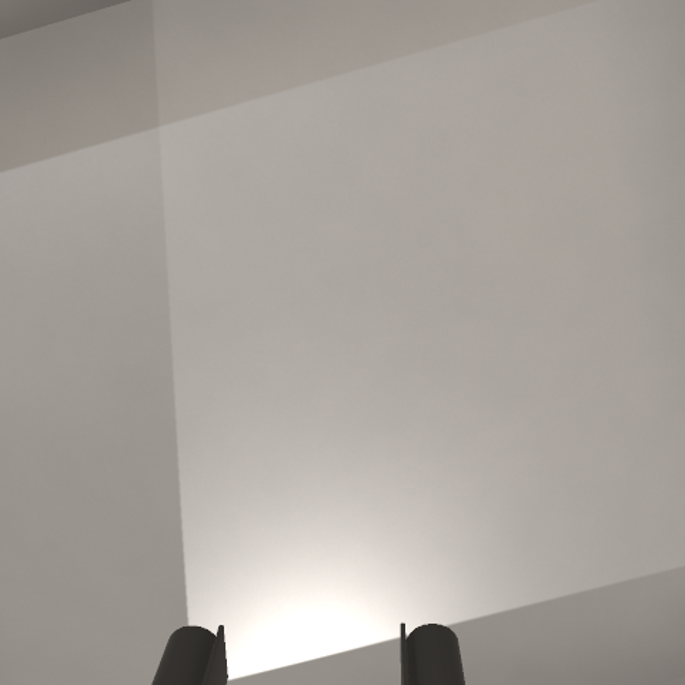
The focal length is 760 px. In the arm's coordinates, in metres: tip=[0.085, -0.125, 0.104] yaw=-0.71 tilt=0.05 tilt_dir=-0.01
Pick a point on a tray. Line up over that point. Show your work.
Tray: pixel (361, 338)
Where the gripper would land: (327, 389)
Offset right in the image: about 0.011 m
Offset up in the image: about 0.015 m
Image right, in the arm's axes = (cos(yaw), sin(yaw)) = (cos(-0.71), sin(-0.71)) = (0.758, -0.652)
Image up, in the arm's axes = (-sin(yaw), cos(yaw)) = (0.652, 0.758)
Move = offset right * image right + offset up * image up = 0.011 * (0.758, -0.652) + 0.015 * (0.652, 0.758) = (0.018, 0.004) m
Goal = tip + move = (0.085, -0.125) + (0.018, 0.004) = (0.103, -0.121) m
Distance to move = sqrt(0.018^2 + 0.004^2) = 0.018 m
Lined up before moving (within 0.02 m)? 0.018 < 0.02, so yes
